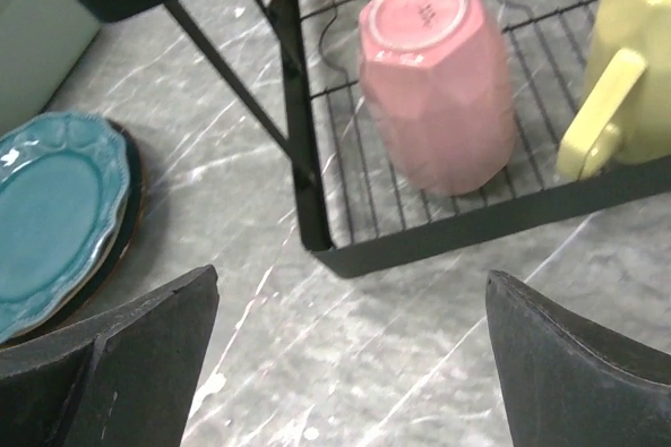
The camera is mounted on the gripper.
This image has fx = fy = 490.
[request] Is a small rightward camera yaw a good way to centre the teal plate near (27, 217)?
[reply] No.
[request] Would tapping the teal plate near (27, 217) from the right move it closer to the middle of the image?
[reply] No.
